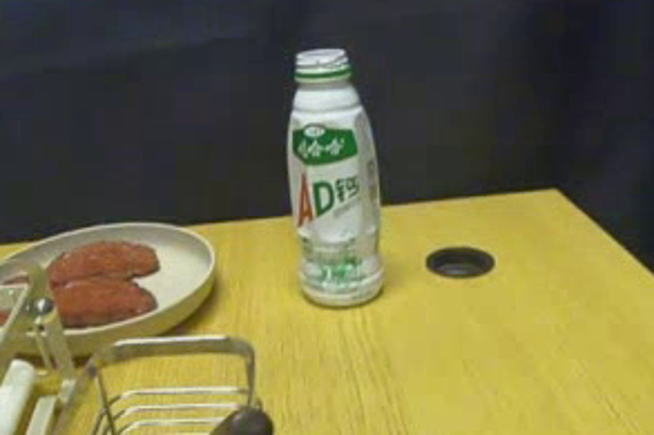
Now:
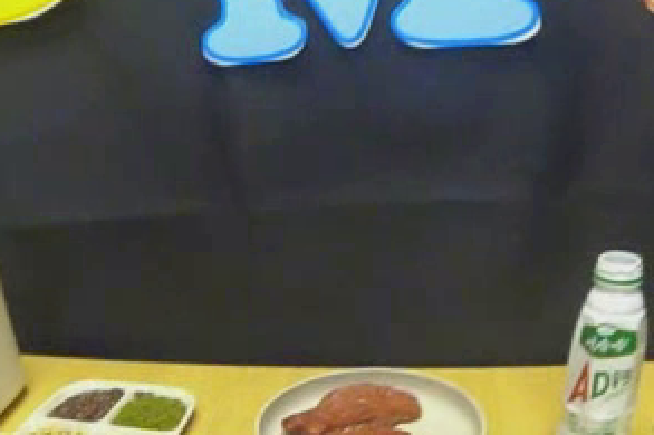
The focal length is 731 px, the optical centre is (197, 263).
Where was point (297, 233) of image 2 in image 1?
[27, 103]
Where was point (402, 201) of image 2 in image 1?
[129, 58]
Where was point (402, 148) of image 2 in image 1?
[122, 3]
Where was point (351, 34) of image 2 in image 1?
out of view
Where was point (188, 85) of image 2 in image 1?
out of view
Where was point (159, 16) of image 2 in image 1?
out of view
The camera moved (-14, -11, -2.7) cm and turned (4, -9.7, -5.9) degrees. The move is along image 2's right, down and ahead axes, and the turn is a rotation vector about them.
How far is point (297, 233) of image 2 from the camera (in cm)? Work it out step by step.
In image 1: (27, 103)
Lens distortion: too large to triangulate
Depth ≈ 78.0 cm
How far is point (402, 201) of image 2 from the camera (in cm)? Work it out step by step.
In image 1: (129, 58)
Lens distortion: too large to triangulate
Depth ≈ 73.9 cm
